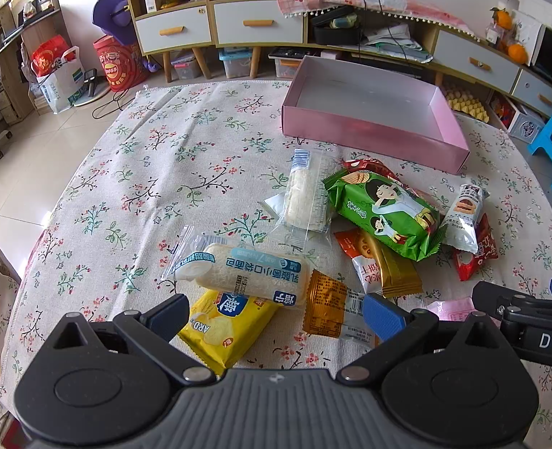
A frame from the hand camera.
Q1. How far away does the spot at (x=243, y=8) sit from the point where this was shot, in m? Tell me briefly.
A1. The spot at (x=243, y=8) sits 0.802 m from the camera.

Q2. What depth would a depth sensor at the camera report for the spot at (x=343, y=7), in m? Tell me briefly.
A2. The camera depth at the spot at (x=343, y=7) is 0.746 m.

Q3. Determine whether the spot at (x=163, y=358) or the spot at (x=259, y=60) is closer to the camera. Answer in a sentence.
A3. Of the spot at (x=163, y=358) and the spot at (x=259, y=60), the lower depth value goes to the spot at (x=163, y=358).

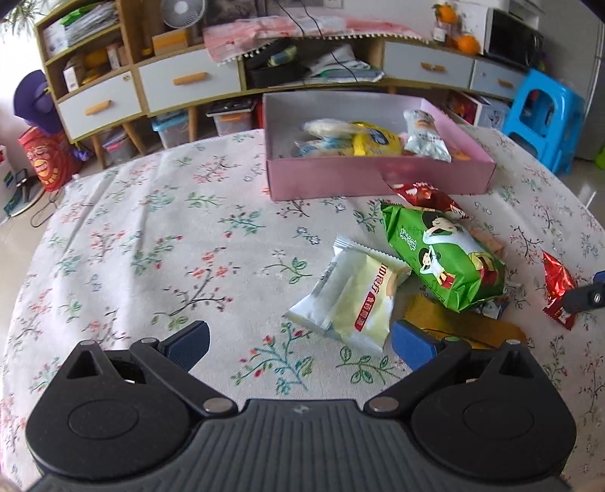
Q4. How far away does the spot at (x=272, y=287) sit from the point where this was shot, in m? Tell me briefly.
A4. The spot at (x=272, y=287) sits 0.201 m from the camera.

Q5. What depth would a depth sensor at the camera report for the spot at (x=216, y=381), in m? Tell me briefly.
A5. The camera depth at the spot at (x=216, y=381) is 0.157 m.

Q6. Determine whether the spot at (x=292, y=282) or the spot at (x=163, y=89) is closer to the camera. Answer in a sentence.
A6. Of the spot at (x=292, y=282) and the spot at (x=163, y=89), the lower depth value goes to the spot at (x=292, y=282).

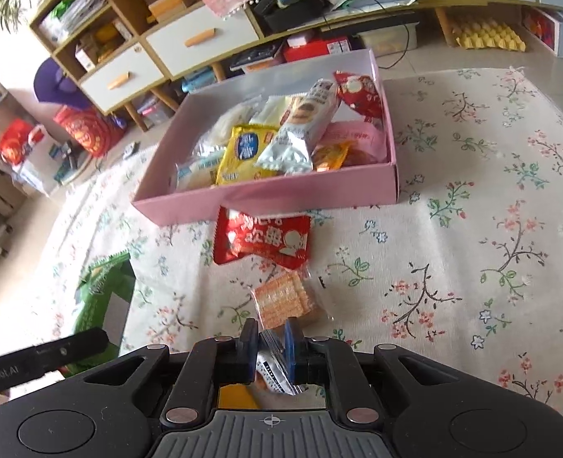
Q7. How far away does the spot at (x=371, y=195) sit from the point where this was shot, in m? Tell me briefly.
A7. The spot at (x=371, y=195) sits 0.233 m from the camera.

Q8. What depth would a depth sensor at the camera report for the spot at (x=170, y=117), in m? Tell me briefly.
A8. The camera depth at the spot at (x=170, y=117) is 1.250 m.

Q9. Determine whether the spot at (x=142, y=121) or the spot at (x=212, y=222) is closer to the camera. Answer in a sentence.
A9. Of the spot at (x=142, y=121) and the spot at (x=212, y=222), the lower depth value goes to the spot at (x=212, y=222).

